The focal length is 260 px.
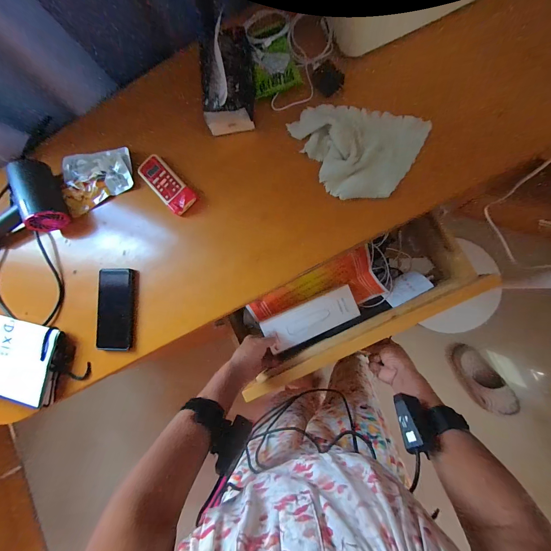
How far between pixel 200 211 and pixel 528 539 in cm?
59.9

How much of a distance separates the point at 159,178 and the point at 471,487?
65.1 centimetres

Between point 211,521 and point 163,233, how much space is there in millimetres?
444

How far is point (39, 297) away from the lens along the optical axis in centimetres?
55.5

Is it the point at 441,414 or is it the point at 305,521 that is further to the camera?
the point at 441,414

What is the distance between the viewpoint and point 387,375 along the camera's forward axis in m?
0.463

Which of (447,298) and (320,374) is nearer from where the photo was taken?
(447,298)

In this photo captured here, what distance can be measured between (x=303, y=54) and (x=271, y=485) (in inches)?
26.39

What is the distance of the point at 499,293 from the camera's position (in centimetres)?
99.2

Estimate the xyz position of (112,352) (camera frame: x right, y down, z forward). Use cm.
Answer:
(-32.3, 15.2, 51.1)

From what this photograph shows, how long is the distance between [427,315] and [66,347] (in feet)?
2.297

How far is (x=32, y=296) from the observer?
0.554 metres

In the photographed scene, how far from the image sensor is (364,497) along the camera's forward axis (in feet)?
0.808

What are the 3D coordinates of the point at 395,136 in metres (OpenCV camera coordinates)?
(0.210, -0.242, 0.449)

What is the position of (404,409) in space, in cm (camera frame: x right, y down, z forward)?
(18.2, 18.9, 36.4)

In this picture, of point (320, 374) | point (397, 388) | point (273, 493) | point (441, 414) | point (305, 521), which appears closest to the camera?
point (305, 521)

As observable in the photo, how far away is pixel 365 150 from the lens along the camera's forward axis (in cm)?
45.3

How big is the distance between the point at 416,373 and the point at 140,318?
0.518 meters

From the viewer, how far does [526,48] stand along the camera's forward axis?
445mm

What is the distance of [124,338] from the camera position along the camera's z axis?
506 mm

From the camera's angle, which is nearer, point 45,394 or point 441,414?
point 441,414

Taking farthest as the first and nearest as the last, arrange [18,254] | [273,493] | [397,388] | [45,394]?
[18,254], [45,394], [397,388], [273,493]

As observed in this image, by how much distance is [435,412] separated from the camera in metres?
0.367
